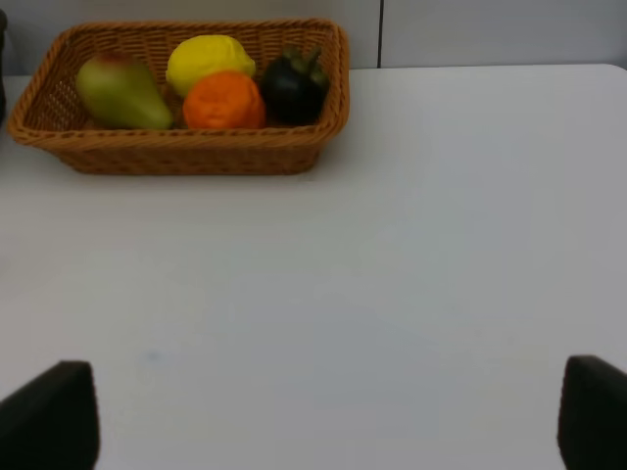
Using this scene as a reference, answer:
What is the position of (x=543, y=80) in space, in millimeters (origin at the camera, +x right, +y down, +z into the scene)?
(248, -171, 642)

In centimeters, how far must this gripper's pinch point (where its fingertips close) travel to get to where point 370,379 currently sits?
30.7

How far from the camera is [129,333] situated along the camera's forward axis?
0.453 meters

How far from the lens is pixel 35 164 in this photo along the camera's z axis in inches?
23.18

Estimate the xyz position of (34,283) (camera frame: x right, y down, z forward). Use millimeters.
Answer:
(-228, 36, 490)

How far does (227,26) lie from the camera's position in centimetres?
61.1

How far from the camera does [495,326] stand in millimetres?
441

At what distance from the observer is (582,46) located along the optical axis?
639mm

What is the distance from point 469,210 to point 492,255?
53 mm

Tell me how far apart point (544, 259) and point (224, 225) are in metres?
0.270

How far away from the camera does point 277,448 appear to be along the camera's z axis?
0.387 metres

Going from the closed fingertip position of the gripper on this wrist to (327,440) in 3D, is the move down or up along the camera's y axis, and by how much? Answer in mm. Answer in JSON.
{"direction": "down", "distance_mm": 101}

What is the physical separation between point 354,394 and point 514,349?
4.77 inches

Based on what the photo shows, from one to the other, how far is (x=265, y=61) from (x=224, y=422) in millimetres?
388

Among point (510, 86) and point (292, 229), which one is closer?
point (292, 229)

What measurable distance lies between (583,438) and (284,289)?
0.370 m

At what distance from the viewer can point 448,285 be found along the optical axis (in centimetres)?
46.8

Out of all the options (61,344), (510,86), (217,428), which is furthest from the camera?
(510,86)

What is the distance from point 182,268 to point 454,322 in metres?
0.223

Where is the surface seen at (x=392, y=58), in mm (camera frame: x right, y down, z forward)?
(88, -200, 657)

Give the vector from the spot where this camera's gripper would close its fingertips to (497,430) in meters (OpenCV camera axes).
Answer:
(0.116, 0.094, 0.268)

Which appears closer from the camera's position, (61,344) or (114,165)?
(61,344)

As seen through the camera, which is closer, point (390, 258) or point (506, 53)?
point (390, 258)

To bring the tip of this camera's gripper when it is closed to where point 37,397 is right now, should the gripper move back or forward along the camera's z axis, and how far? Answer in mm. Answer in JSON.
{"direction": "back", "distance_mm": 21}

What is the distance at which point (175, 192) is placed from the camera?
0.554 m

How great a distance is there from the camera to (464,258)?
485 millimetres

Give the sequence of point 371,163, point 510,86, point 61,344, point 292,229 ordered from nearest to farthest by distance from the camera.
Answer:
point 61,344
point 292,229
point 371,163
point 510,86
